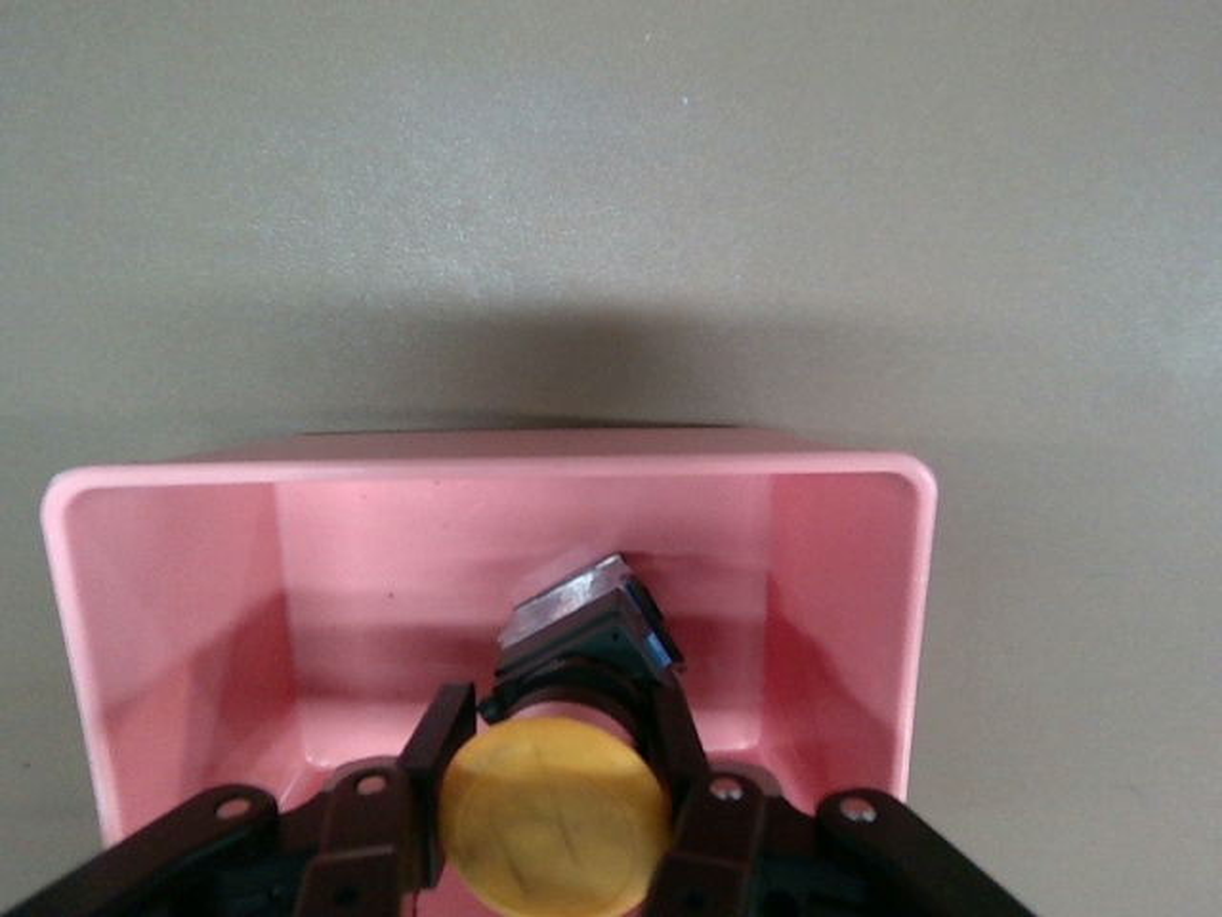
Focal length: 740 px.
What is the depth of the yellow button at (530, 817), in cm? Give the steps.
Physical size: about 3.7 cm
Edges: (440, 817), (667, 817)
Apparent size = 667 - 440 = 227 px
Depth = focal length * physical size / apparent size = 740 * 3.7 / 227 = 12.1 cm
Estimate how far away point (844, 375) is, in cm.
19.1
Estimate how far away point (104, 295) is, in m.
0.173
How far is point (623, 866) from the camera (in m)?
0.116
